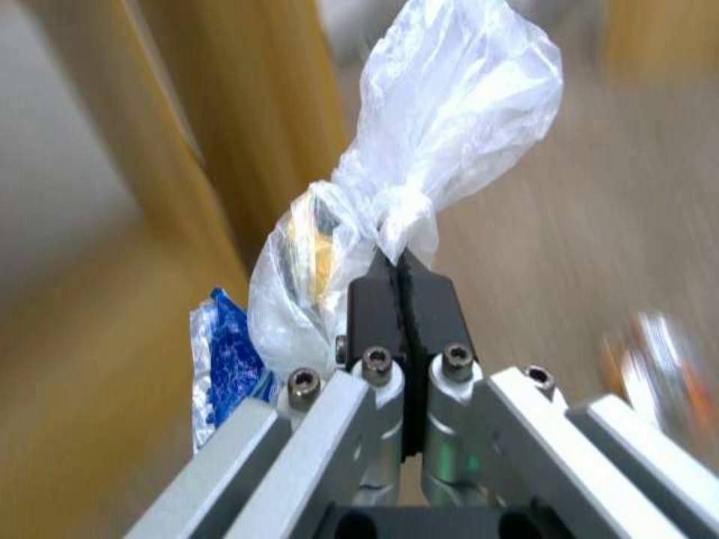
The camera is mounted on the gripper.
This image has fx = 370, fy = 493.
> What distance is the spot at (101, 492) from the camera at? Give it in cm.
43.8
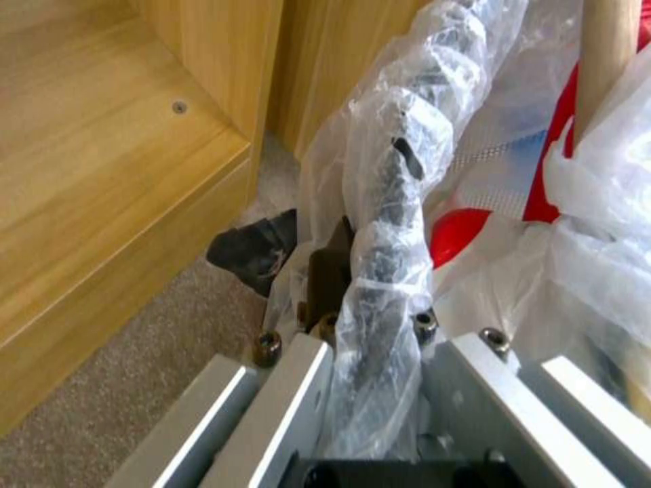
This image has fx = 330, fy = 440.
> What distance is the spot at (447, 366) from the camera at? Give it in cm.
8.8
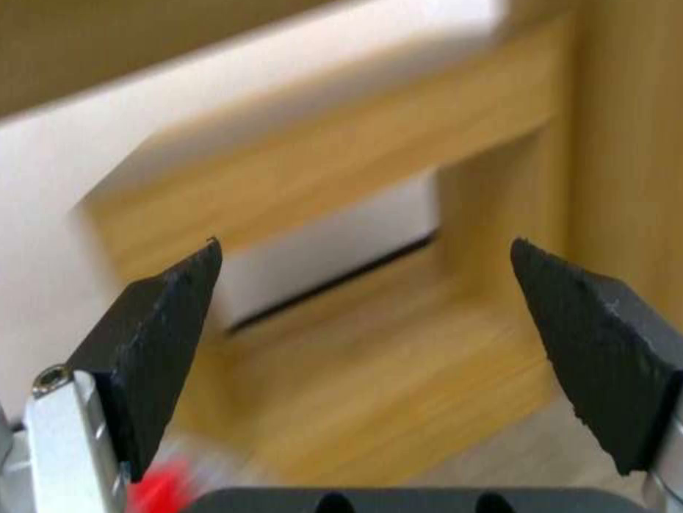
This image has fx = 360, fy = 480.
> What distance is the spot at (476, 411) from the camera at? Give it in cm.
61.2
